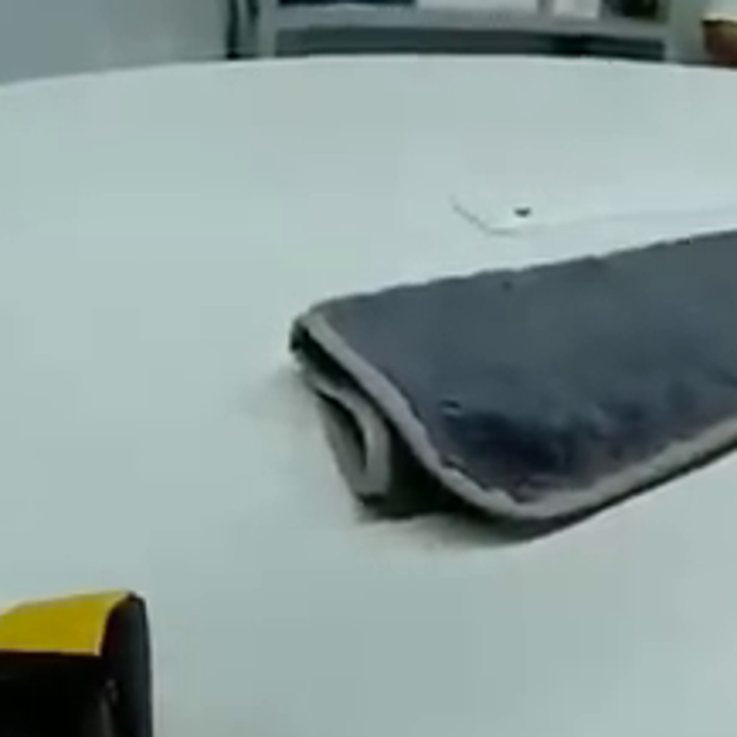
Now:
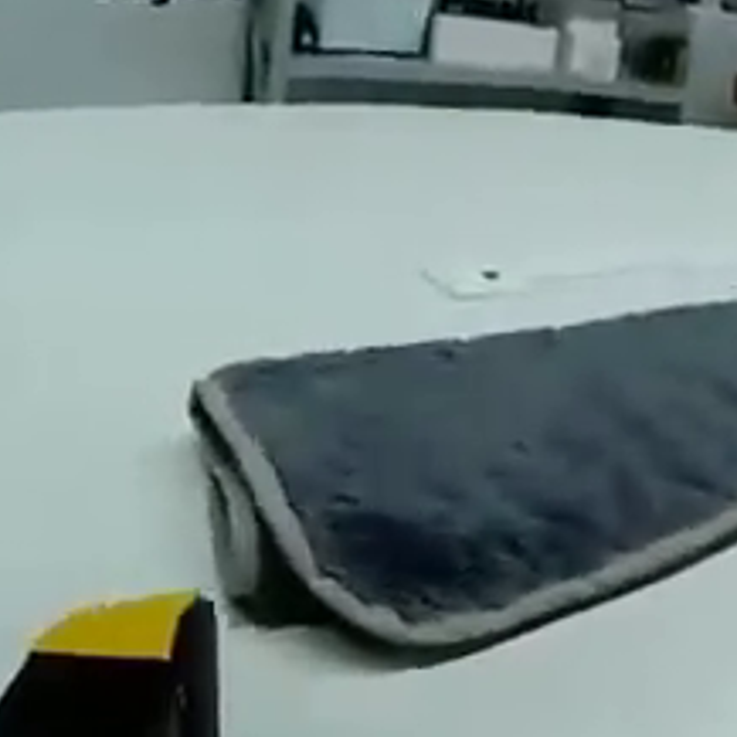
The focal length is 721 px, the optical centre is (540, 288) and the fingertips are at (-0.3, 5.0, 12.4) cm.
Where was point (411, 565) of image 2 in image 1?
[519, 454]
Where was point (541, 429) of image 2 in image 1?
[602, 341]
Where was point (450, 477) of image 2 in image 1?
[535, 382]
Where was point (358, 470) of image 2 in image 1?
[458, 380]
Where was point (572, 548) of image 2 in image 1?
[644, 438]
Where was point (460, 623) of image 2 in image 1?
[559, 500]
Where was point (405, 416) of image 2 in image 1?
[487, 335]
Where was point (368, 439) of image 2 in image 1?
[461, 355]
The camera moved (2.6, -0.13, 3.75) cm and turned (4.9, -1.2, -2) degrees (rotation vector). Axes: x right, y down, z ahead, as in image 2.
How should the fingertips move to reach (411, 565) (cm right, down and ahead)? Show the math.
Same point in image 1: (519, 454)
Lens distortion: noticeable, but triangulation still works here
Corrected for the turn = (519, 454) rotated by (-4.9, 1.2, 2) degrees = (527, 520)
Disparity in x = 527 - 411 = 116 px
Pixels from centre = 527 - 540 = -13 px
Depth = (focal length * move right - pixels from centre * move ahead) / disparity = (721 * 2.6 - (-13) * 3.75) / 116 = (1874.6 - (-48.75)) / 116 = 1923.35 / 116 = 16.6 cm
Right of the camera ~ -3.2 cm
Down from the camera ~ 6.8 cm
From the fingertips = (right, down, depth) - fingertips = (-3.2, 6.8, 16.6) - (-0.3, 5.0, 12.4) = (-2.9, 1.8, 4.2) cm
Between the fingers? no
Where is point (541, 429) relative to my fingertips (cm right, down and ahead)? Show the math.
Same point in image 1: (602, 341)
Lens distortion: small
Corrected for the turn = (602, 341) rotated by (-4.9, 1.2, 2) degrees = (615, 406)
Disparity in x = 615 - 541 = 74 px
Pixels from centre = 615 - 540 = 75 px
Depth = (focal length * move right - pixels from centre * move ahead) / disparity = (721 * 2.6 - 75 * 3.75) / 74 = (1874.6 - 281.25) / 74 = 1593.35 / 74 = 21.5 cm
Right of the camera = (x - centre x) * depth / focal length = (541 - 540) * 21.5 / 721 = 0.0 cm
Down from the camera = (y - centre y) * depth / focal length = (429 - 288) * 21.5 / 721 = 4.2 cm
From the fingertips = (right, down, depth) - fingertips = (0.0, 4.2, 21.5) - (-0.3, 5.0, 12.4) = (0.3, -0.8, 9.1) cm
Between the fingers? no
